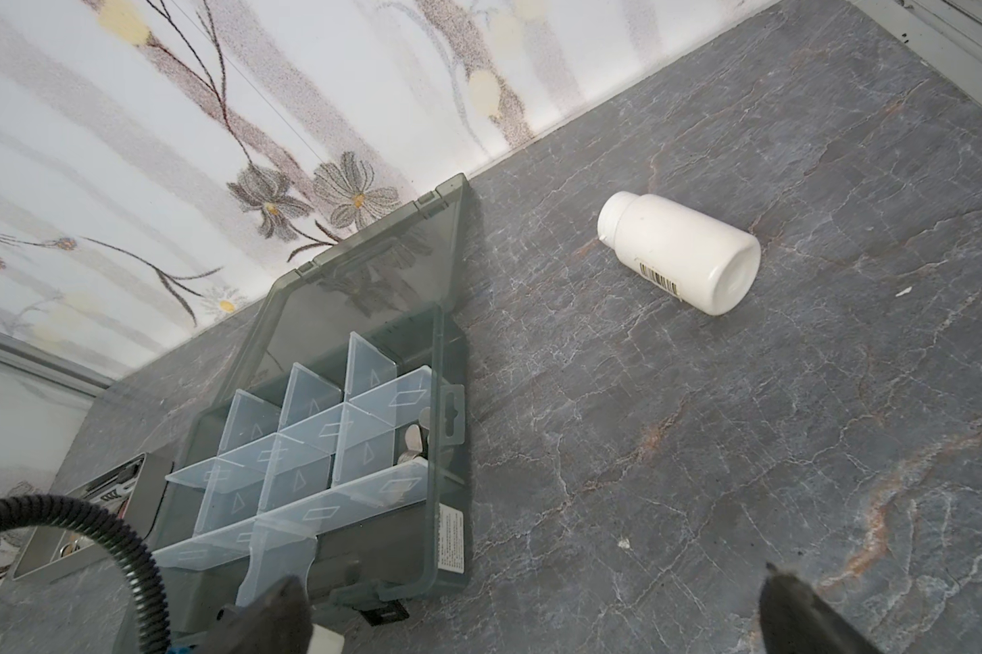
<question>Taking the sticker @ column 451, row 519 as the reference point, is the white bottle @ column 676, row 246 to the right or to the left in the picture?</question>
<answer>right</answer>
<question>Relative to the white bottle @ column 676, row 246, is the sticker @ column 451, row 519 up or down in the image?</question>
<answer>down</answer>
